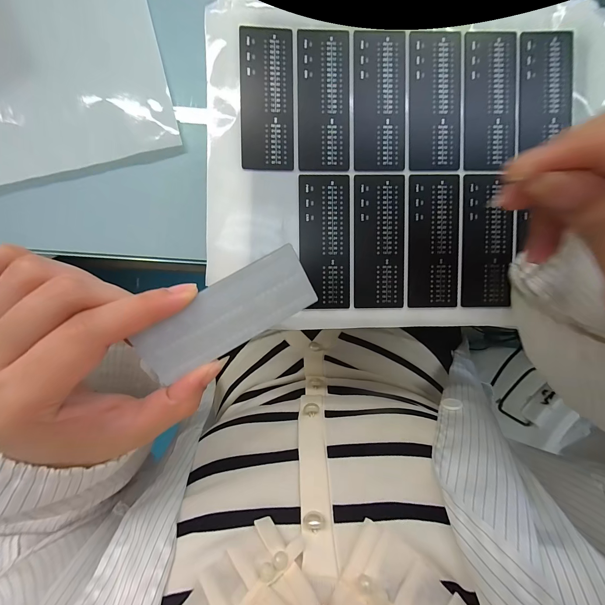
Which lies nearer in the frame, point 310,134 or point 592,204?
point 592,204

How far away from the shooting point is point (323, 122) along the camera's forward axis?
19.5 centimetres

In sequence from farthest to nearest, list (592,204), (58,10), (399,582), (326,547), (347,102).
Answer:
1. (58,10)
2. (347,102)
3. (326,547)
4. (399,582)
5. (592,204)

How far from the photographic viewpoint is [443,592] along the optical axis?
0.15 m

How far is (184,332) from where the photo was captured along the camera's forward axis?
0.14m

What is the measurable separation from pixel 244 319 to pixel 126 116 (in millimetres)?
225

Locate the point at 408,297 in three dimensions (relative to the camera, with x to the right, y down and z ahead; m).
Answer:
(0.077, -0.004, 0.203)

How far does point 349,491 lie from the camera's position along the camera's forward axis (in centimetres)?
19.4

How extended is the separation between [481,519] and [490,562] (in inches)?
0.67

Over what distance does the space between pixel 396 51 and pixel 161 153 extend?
201mm

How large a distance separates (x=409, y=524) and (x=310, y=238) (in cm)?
19.3

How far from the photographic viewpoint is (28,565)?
19.4 cm

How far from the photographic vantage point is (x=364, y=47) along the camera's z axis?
0.636ft

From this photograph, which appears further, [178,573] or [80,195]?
[80,195]

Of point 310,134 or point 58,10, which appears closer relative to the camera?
point 310,134

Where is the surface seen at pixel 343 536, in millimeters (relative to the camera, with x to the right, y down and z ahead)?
(26, 147, 177)

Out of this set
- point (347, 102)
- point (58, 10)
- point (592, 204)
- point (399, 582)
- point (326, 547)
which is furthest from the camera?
point (58, 10)

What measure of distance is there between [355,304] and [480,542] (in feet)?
0.47

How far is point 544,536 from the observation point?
6.68 inches

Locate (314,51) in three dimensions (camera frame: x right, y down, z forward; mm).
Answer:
(9, -173, 193)

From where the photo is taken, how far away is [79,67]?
0.24 m

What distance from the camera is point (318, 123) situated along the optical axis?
0.641ft
